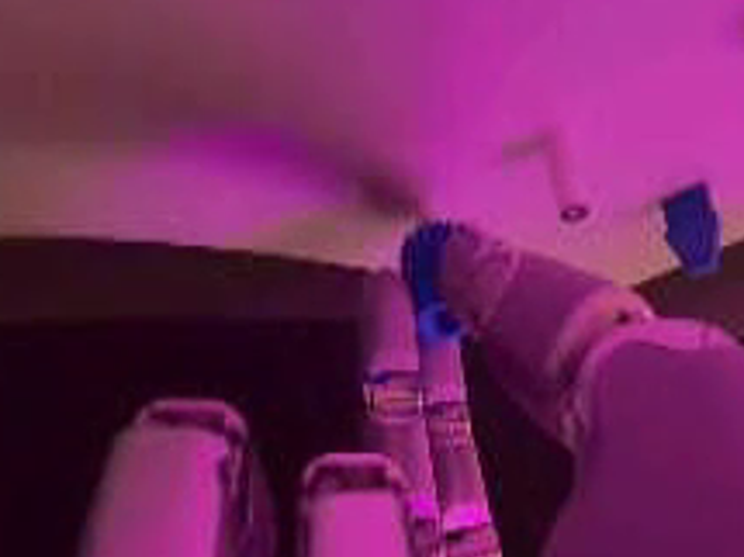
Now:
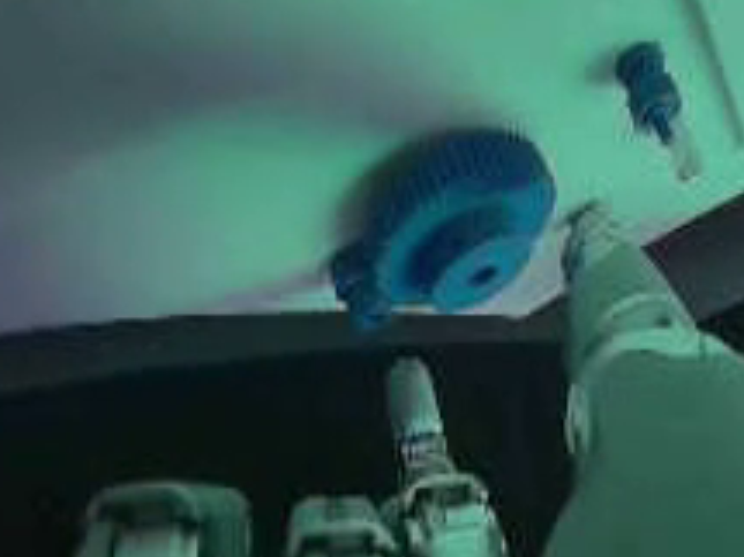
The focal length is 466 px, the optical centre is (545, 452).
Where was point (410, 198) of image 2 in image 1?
moved
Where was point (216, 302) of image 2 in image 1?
[254, 234]
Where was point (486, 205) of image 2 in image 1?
moved
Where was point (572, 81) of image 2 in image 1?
[737, 25]
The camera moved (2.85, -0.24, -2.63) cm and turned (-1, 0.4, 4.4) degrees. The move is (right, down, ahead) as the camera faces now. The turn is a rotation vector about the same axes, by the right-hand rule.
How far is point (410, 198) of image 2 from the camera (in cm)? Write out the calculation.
Same point in image 1: it moved, so can't triangulate
Estimated depth ≈ 10.9 cm
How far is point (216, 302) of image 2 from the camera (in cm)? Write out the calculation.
Same point in image 1: (254, 234)
Lens distortion: too large to triangulate
Estimated depth ≈ 13.2 cm
